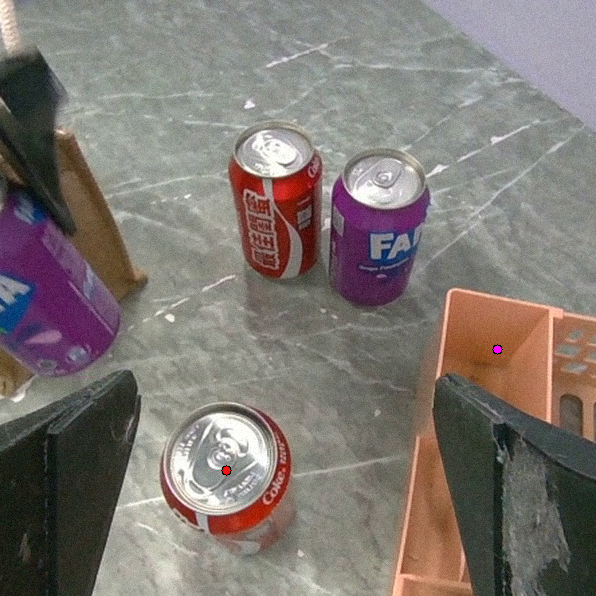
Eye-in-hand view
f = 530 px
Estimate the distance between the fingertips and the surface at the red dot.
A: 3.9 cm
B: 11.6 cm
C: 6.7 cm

B

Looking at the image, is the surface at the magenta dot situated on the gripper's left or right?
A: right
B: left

A

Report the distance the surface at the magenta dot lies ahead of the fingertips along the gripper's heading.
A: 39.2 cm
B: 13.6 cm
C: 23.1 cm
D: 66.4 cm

B

